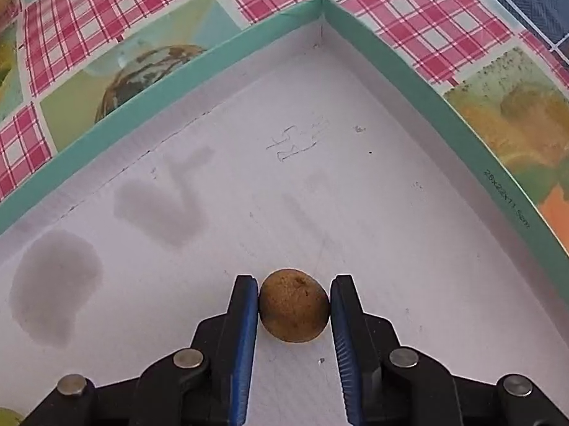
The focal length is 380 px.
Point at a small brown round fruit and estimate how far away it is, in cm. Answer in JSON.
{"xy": [292, 301], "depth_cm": 11.5}
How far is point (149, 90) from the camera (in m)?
0.133
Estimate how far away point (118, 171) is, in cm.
15.4
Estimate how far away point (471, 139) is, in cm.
12.1
